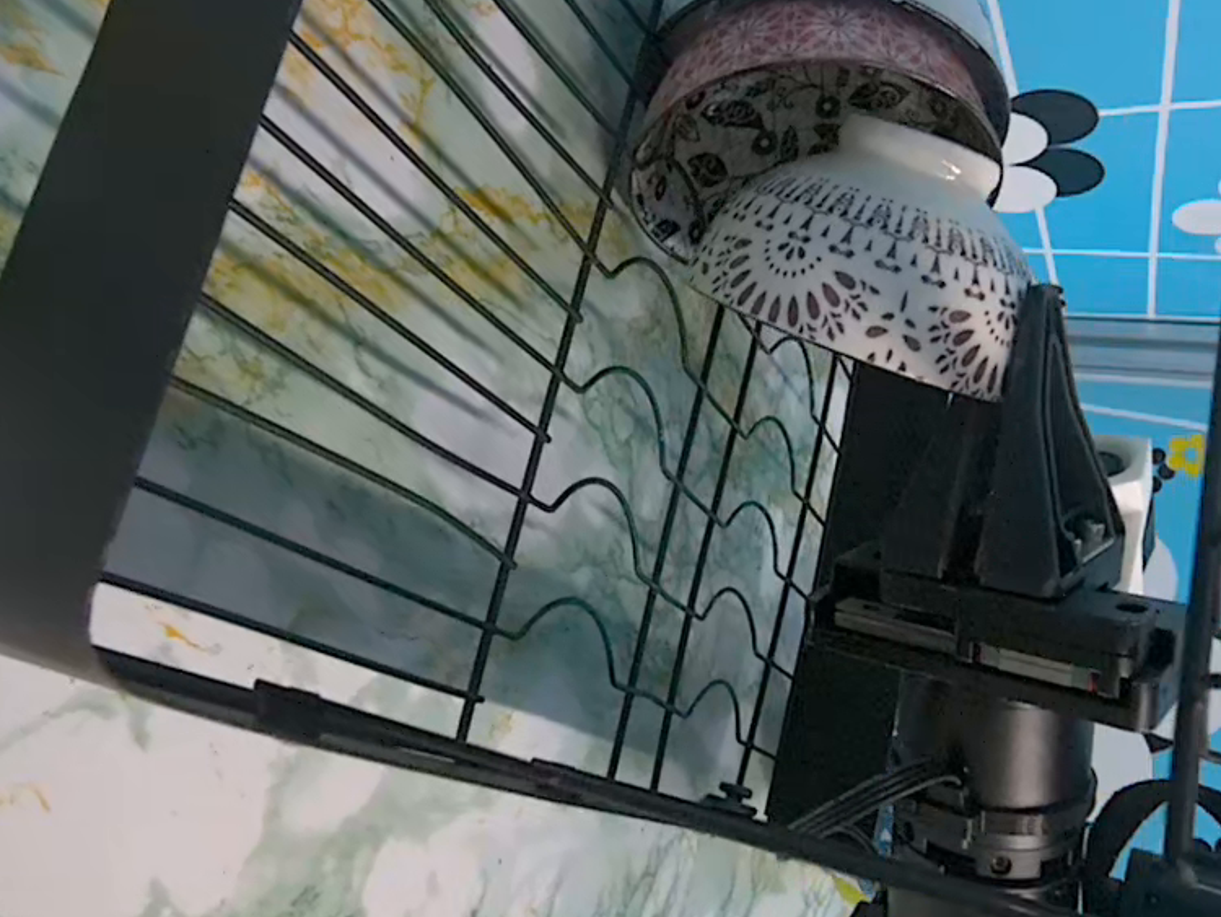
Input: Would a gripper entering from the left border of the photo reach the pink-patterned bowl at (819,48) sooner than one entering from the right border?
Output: No
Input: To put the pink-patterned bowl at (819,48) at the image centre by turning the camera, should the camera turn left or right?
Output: Right
